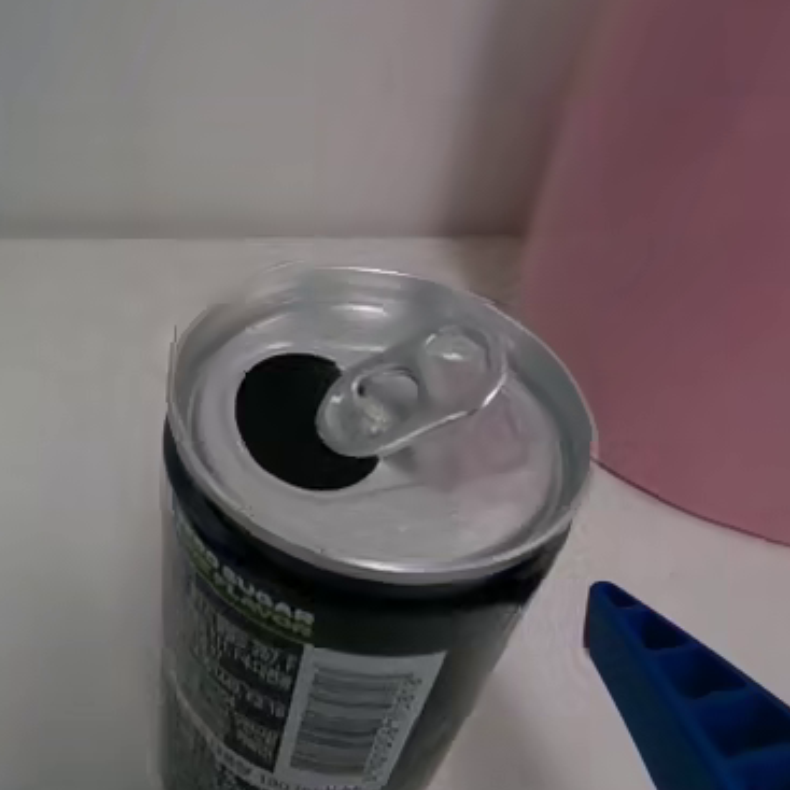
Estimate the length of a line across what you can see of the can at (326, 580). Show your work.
True span: about 4.7 cm
Edges: (165, 571), (532, 593)
Apparent span = sqrt((532 - 165)^2 + (593 - 571)^2) = 368 px
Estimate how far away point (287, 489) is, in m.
0.093
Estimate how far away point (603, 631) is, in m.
0.134
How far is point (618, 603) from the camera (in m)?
0.136
